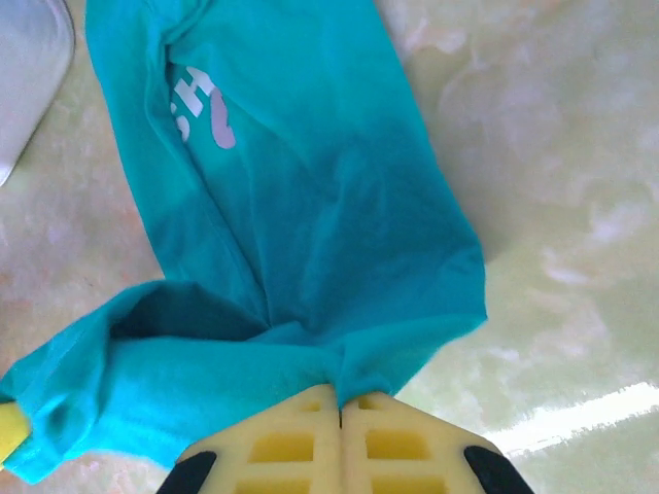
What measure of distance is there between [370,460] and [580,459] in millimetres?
171

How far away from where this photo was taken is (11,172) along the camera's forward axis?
396 mm

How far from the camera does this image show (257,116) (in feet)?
0.76

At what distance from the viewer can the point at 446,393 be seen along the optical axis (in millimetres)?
207

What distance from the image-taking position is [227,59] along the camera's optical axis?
238mm

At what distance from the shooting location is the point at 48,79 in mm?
330

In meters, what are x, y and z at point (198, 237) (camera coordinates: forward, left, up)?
(0.274, 0.092, 0.007)

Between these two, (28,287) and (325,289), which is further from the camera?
(28,287)

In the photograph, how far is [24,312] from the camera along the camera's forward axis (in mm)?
409

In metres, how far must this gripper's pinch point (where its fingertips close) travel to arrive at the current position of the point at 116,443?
0.11

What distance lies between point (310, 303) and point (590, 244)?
0.14m

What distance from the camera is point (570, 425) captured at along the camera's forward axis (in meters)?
0.18

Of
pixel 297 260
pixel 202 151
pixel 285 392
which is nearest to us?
pixel 285 392

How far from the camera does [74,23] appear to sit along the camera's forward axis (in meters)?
0.33

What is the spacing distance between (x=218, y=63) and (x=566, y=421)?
10.41 inches

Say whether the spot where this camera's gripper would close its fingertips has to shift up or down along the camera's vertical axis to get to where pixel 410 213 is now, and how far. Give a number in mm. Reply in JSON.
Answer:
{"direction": "up", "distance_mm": 53}

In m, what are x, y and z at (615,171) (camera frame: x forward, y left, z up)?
(0.164, -0.117, 0.032)

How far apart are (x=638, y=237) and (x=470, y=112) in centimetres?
8.9

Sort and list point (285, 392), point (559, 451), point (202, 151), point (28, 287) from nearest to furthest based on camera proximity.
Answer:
point (285, 392) < point (559, 451) < point (202, 151) < point (28, 287)

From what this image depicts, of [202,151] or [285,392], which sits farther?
[202,151]

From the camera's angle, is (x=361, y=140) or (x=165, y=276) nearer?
(x=361, y=140)

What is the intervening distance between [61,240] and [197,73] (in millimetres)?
218

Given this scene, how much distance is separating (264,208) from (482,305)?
0.13m

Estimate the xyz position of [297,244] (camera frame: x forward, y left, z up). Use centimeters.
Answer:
(23.2, 2.0, 0.2)

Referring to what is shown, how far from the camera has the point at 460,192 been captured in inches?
7.66

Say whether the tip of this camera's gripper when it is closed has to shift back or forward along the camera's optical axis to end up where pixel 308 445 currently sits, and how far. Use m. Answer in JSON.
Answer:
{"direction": "back", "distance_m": 0.022}

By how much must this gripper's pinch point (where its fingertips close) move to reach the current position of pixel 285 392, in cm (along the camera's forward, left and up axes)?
(1.7, 1.5, -0.3)
